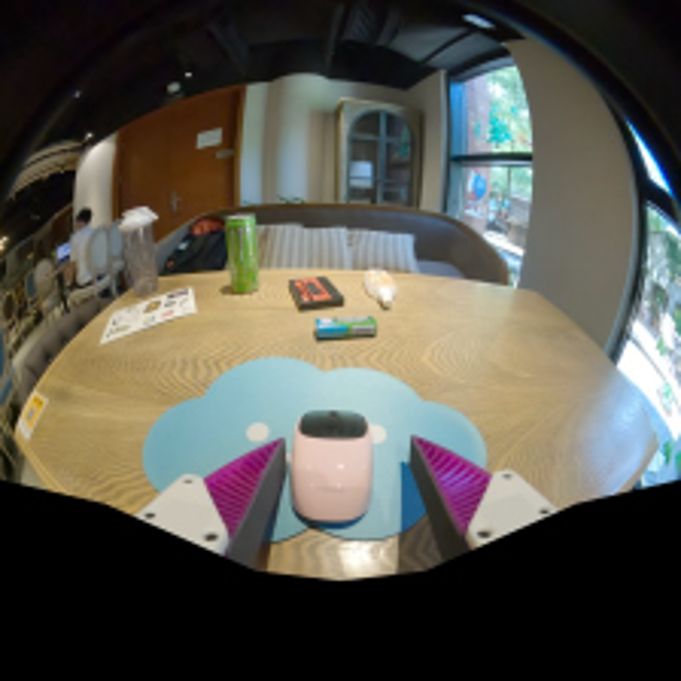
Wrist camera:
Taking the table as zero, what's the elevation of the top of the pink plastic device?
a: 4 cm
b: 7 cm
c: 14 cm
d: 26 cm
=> a: 4 cm
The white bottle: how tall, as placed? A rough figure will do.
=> 2 cm
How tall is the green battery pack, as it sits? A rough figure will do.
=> 2 cm
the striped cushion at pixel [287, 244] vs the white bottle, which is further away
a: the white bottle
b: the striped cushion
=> b: the striped cushion
